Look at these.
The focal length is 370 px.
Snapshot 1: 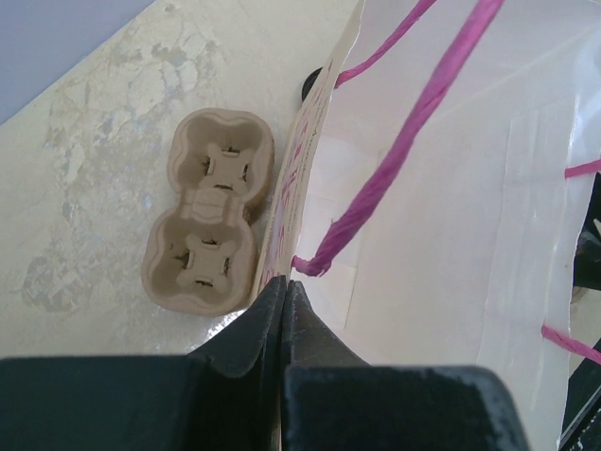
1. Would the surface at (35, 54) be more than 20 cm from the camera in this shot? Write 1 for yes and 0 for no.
1
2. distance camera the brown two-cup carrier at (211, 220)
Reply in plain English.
I'd say 37.2 cm.
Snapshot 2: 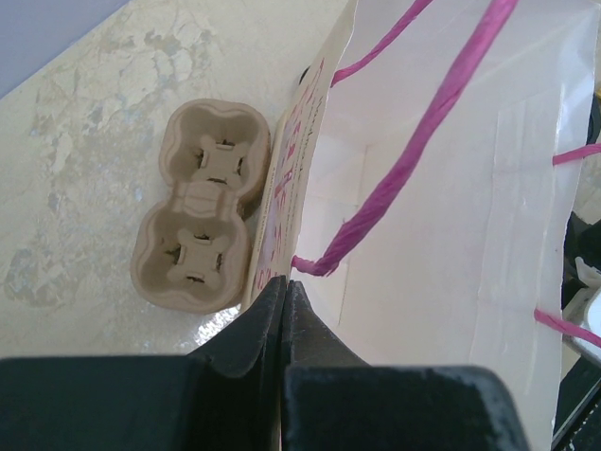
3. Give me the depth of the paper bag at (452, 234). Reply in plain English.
26.3 cm or so.
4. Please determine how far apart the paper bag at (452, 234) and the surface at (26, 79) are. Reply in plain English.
I'd say 51.9 cm.
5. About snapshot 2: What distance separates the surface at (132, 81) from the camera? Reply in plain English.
The camera is 45.8 cm from the surface at (132, 81).
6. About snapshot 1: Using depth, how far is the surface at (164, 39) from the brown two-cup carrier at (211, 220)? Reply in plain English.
It's about 28.3 cm.
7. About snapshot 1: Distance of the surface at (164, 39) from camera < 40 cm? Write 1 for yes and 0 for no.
0
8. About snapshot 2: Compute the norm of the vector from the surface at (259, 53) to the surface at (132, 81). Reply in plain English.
Somewhere around 16.2 cm.
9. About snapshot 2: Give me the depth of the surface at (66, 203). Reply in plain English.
Roughly 42.9 cm.
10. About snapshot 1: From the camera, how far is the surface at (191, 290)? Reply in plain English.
About 37.4 cm.
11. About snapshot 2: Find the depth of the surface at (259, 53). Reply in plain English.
Depth: 47.0 cm.
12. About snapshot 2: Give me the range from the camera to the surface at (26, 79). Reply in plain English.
It's about 45.5 cm away.
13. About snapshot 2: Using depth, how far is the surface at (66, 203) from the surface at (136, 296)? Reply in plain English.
That's roughly 13.9 cm.
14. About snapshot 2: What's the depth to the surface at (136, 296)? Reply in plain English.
Its depth is about 41.3 cm.
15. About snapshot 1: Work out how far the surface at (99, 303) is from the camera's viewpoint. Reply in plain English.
Close to 42.5 cm.
